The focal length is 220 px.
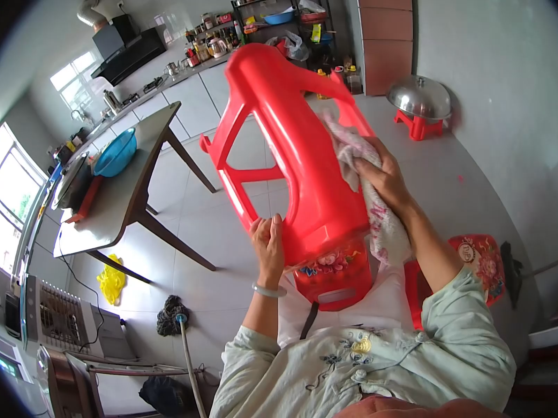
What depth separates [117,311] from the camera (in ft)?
4.415

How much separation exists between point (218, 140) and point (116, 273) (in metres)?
1.840

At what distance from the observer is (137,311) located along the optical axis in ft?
4.511

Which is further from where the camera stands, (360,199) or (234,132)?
(234,132)

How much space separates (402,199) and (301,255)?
0.202 metres

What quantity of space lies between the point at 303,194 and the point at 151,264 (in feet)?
6.227

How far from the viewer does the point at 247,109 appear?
39.1cm

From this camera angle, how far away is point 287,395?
19.3 cm

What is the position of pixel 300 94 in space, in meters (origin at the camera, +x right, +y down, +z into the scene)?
(0.037, -0.213, 0.360)

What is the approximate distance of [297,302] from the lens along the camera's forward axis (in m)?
0.631

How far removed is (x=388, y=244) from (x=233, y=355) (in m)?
0.324

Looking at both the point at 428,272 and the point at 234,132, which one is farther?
the point at 234,132

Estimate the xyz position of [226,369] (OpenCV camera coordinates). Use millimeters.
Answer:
(-88, 253, 266)

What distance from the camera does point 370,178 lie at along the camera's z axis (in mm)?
308

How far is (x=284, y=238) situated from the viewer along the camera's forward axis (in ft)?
1.275

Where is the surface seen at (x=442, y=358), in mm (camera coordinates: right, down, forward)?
(196, 184, 157)

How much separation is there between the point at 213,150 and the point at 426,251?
514 mm

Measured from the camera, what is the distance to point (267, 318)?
38.1 cm

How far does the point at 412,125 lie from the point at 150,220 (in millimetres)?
1933

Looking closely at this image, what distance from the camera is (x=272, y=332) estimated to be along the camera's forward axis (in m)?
0.389
